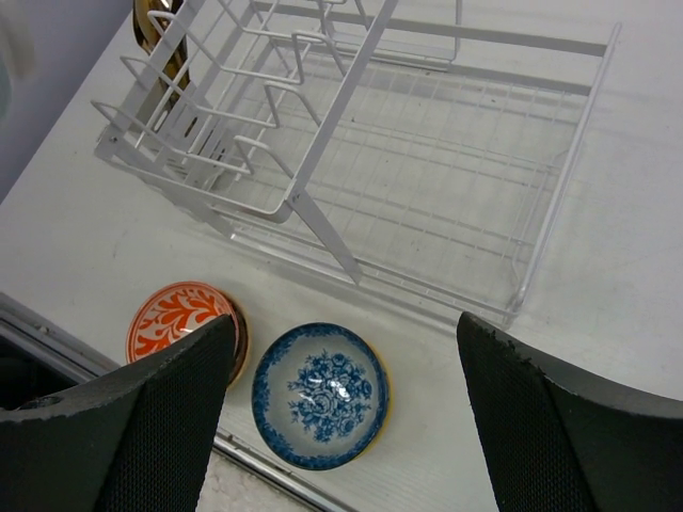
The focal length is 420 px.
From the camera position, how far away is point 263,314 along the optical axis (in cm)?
48.3

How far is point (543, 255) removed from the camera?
0.427 meters

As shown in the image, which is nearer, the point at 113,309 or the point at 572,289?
the point at 572,289

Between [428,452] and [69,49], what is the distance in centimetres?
84.3

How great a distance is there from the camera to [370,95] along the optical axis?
546 mm

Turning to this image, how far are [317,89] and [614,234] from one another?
1.326 ft

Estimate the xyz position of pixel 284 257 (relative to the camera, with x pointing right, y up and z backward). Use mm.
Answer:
(-77, 6, -493)

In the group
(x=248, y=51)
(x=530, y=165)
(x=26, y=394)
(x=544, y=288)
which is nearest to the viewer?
(x=544, y=288)

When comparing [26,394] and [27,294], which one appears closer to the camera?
[26,394]

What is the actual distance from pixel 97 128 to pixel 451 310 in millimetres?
611

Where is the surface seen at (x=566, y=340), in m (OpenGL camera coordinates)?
(0.205, -0.074, -0.397)

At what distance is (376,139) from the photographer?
52.2cm

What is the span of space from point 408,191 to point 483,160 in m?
0.092

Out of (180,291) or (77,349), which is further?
(77,349)

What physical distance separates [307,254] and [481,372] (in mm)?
382

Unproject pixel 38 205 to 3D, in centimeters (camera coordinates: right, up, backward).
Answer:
(-47.5, 8.7, -63.3)

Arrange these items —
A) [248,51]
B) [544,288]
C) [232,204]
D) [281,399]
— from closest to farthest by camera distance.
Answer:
1. [232,204]
2. [281,399]
3. [544,288]
4. [248,51]

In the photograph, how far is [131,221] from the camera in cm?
57.7

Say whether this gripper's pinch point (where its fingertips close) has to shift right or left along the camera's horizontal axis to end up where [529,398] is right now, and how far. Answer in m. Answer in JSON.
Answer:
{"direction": "right", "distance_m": 0.040}

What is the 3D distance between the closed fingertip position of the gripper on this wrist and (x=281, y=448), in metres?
0.249

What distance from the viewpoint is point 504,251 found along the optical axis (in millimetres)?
437

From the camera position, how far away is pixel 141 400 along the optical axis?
0.084m

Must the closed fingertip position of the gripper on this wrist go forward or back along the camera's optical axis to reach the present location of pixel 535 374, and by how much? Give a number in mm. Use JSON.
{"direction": "back", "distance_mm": 61}

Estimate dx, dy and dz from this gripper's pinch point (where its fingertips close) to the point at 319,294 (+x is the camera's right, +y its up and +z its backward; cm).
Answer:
(-3.3, -1.8, -32.4)

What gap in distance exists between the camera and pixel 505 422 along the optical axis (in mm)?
105

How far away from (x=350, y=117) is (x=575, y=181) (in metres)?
0.278

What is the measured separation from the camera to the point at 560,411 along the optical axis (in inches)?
3.03
